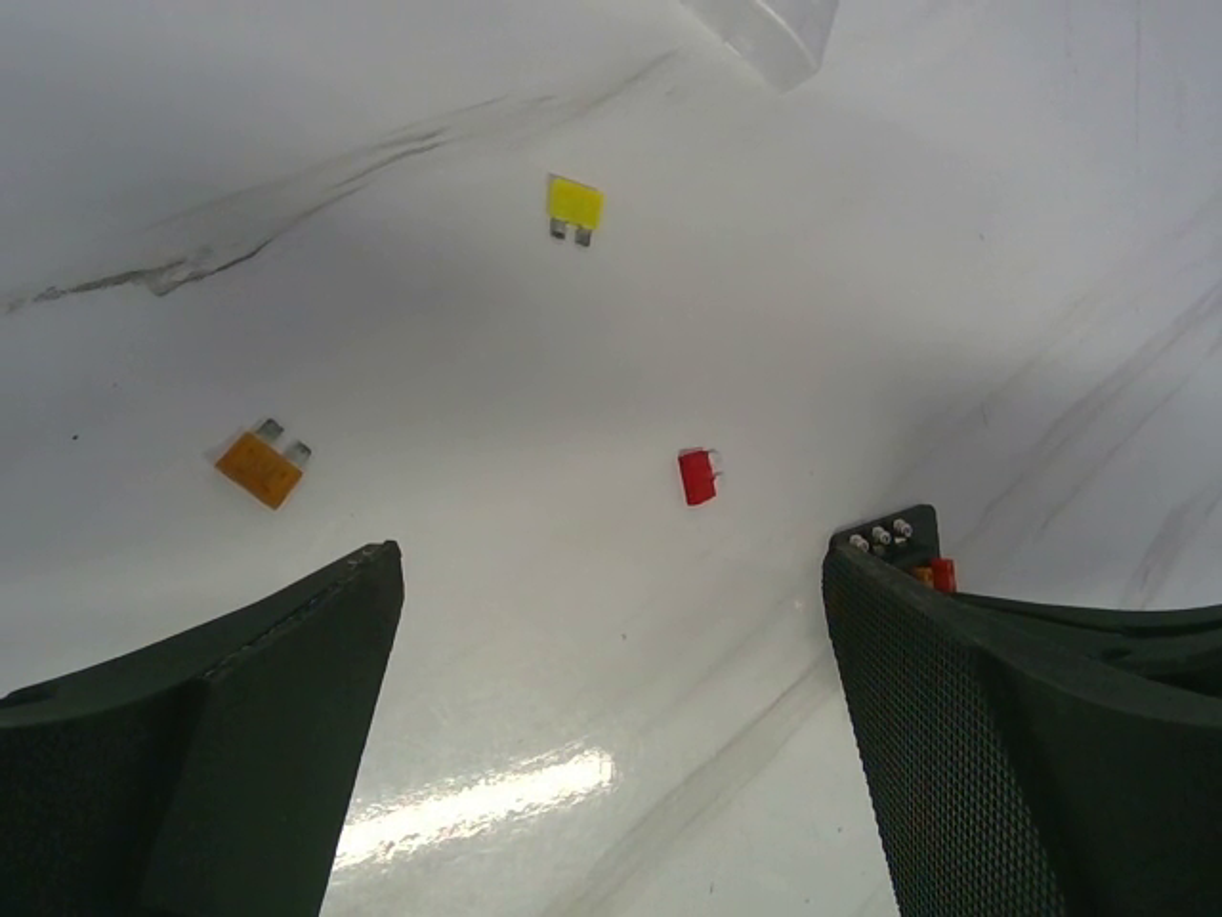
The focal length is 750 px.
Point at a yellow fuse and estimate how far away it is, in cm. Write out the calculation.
Location: (575, 205)
Endpoints: (548, 204), (598, 219)
Span in the image = sqrt((598 - 548)^2 + (219 - 204)^2) = 52 px
True span ≈ 1.8 cm
Depth = focal length * true span / span in the image = 750 * 1.8 / 52 = 26.0 cm
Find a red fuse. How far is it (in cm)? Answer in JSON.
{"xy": [944, 568], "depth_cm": 32.3}
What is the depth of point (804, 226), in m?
0.31
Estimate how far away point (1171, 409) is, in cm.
50.7
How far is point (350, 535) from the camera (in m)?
0.21
